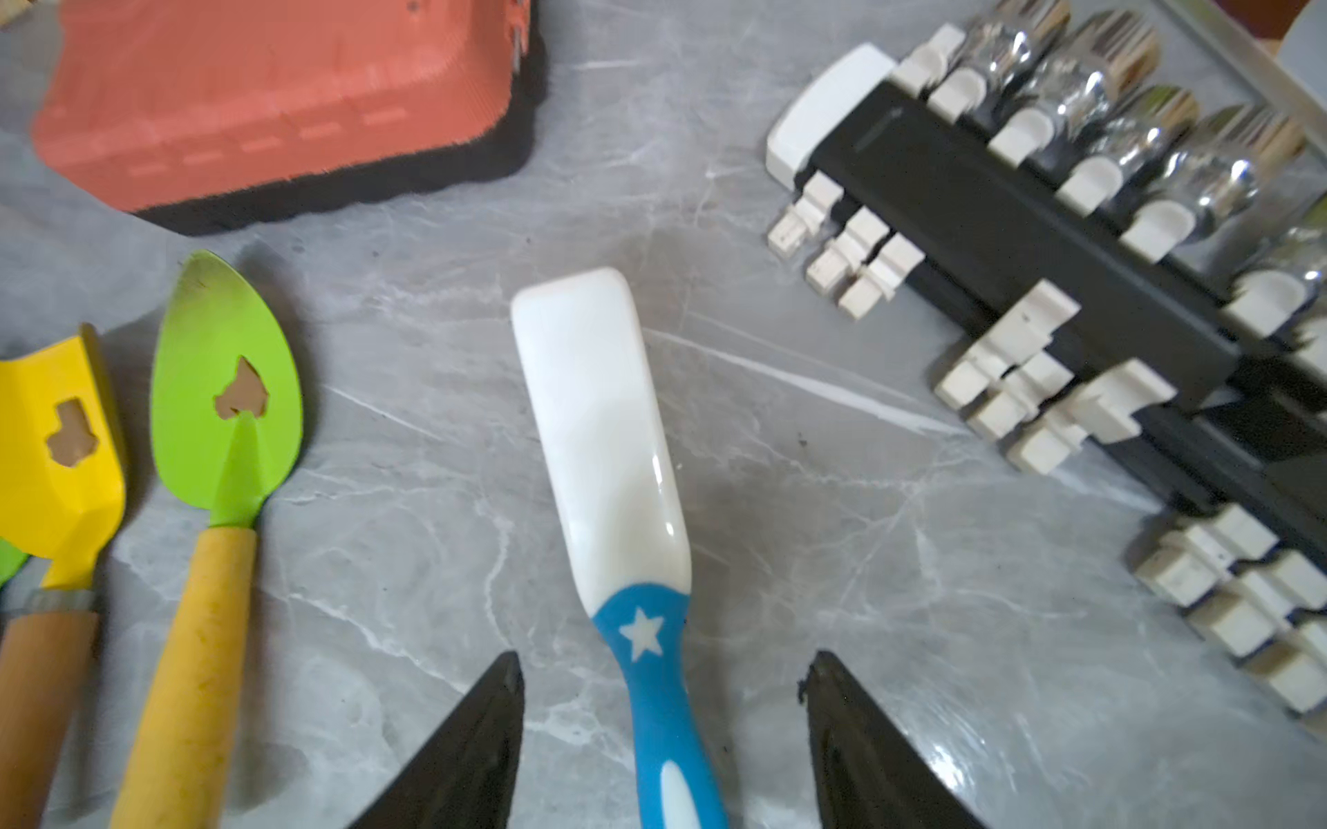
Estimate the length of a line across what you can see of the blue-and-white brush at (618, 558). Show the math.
Actual size ≈ 3.3 cm
Endpoints: (571, 570), (688, 542)
Size in the image = sqrt((688 - 571)^2 + (570 - 542)^2) = 120 px
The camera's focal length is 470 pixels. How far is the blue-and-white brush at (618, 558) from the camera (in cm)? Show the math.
Depth = focal length * actual size / size in the image = 470 * 3.3 / 120 = 12.9 cm
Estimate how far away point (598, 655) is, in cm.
15.5
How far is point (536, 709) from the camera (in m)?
0.154
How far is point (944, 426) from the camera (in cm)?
15.2
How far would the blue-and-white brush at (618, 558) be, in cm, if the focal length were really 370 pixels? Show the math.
Depth = focal length * actual size / size in the image = 370 * 3.3 / 120 = 10.2 cm
